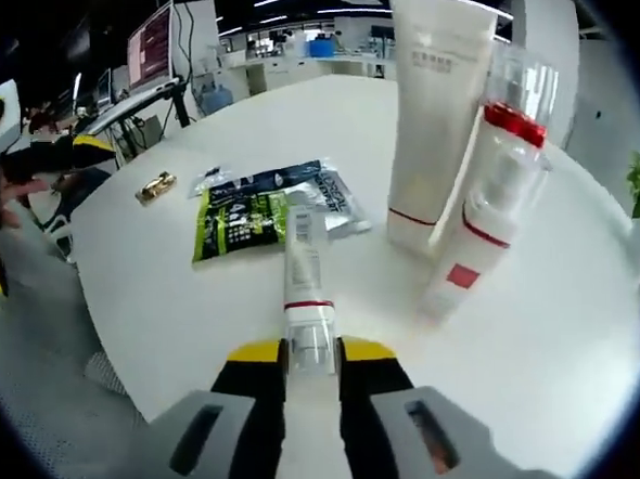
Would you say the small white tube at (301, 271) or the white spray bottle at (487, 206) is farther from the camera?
the small white tube
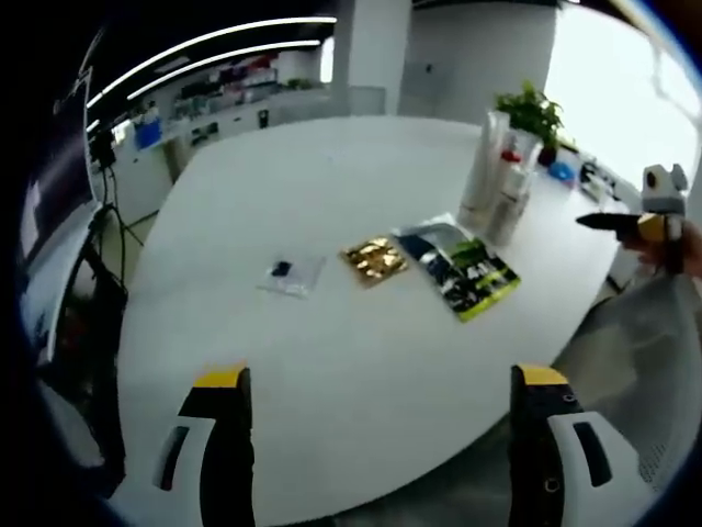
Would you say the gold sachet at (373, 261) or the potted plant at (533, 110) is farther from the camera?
the potted plant
